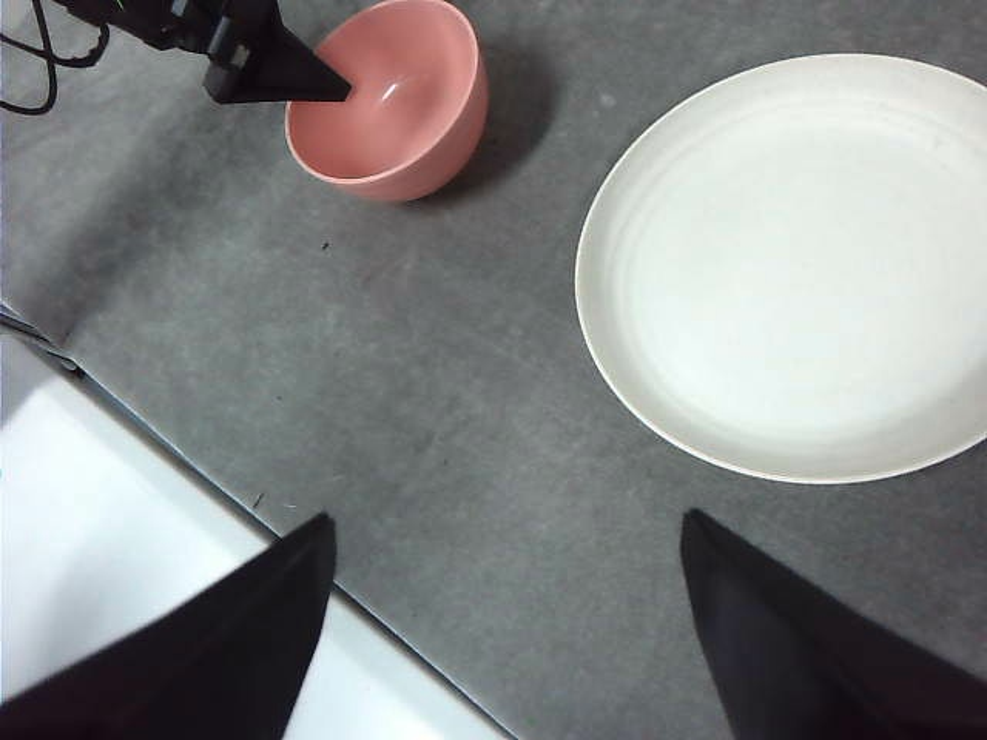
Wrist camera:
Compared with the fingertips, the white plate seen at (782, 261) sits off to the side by 12.6 cm right.
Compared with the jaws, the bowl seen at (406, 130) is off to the left.
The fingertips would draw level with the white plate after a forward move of 21.0 cm.
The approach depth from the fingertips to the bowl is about 34.7 cm.
